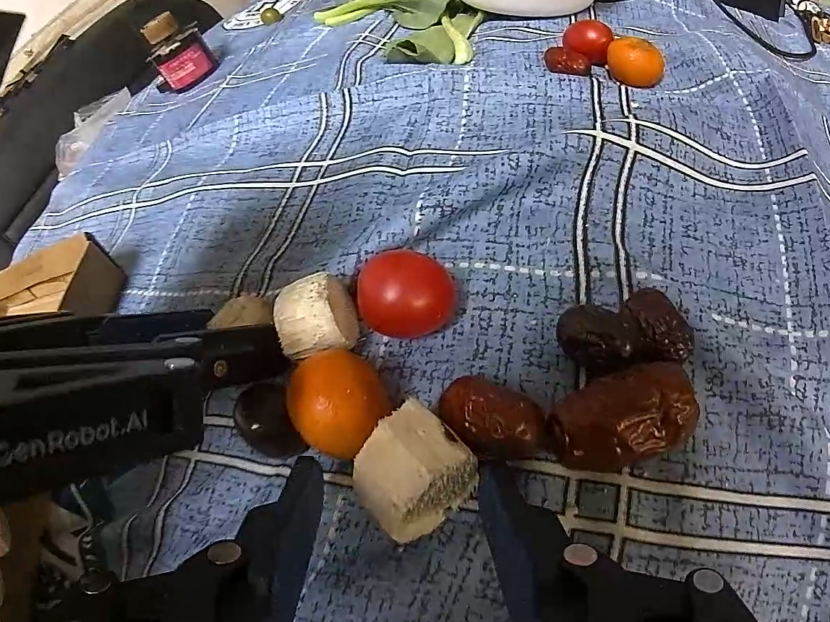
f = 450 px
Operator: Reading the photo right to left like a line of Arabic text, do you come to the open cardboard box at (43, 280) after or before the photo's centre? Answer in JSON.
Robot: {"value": "after"}
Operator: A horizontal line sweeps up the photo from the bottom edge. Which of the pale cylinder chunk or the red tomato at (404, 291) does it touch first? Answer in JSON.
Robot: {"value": "the pale cylinder chunk"}
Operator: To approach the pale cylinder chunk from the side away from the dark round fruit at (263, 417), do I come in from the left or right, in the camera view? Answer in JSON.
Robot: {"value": "right"}
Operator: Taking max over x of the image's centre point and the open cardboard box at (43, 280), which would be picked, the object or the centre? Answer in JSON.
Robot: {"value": "the centre"}
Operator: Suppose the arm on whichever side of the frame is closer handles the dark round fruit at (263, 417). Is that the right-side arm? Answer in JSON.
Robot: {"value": "no"}
